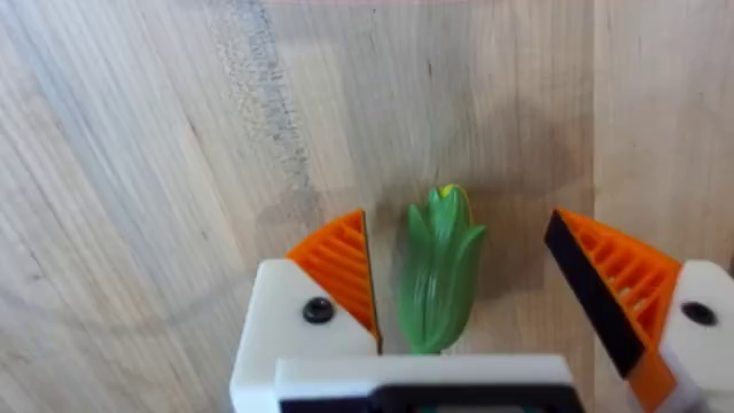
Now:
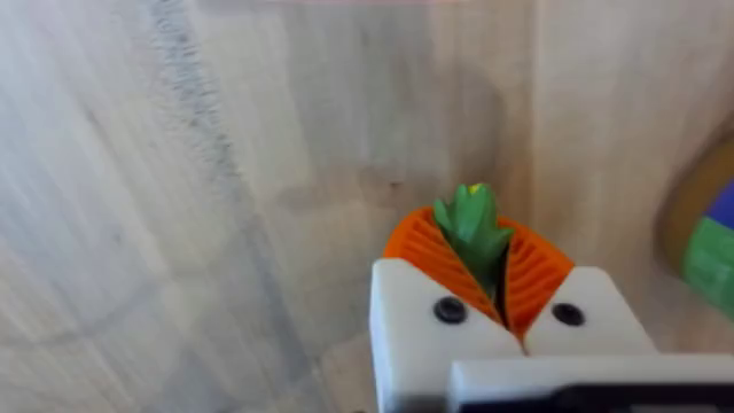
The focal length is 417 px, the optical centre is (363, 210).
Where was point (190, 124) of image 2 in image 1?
[274, 138]
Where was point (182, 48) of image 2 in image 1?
[271, 73]
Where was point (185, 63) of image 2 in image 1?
[274, 85]
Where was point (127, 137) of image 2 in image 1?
[221, 147]
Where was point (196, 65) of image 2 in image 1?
[283, 87]
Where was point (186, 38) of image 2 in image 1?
[274, 64]
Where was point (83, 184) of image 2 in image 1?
[181, 186]
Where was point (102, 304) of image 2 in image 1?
[185, 294]
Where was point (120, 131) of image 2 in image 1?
[216, 142]
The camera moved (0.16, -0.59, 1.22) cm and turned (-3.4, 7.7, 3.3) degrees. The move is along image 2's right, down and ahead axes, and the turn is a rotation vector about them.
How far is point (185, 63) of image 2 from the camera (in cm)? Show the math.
Match in image 1: (274, 85)
Lens distortion: small
With the camera's turn undone = (274, 85) rotated by (3.4, -7.7, -3.3) degrees = (202, 59)
Disparity in x = 202 - 185 = 17 px
Pixels from centre = 202 - 363 = -161 px
Depth = (focal length × move right - pixels from centre × move ahead) / disparity = (417 × 0.16 - (-161) × 1.22) / 17 = (66.72 - (-196.42)) / 17 = 263.14 / 17 = 15.5 cm
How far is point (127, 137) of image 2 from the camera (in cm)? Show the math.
Match in image 1: (221, 147)
Lens distortion: small
With the camera's turn undone = (221, 147) rotated by (3.4, -7.7, -3.3) degrees = (149, 128)
Disparity in x = 149 - 127 = 22 px
Pixels from centre = 149 - 363 = -214 px
Depth = (focal length × move right - pixels from centre × move ahead) / disparity = (417 × 0.16 - (-214) × 1.22) / 22 = (66.72 - (-261.08)) / 22 = 327.8 / 22 = 14.9 cm
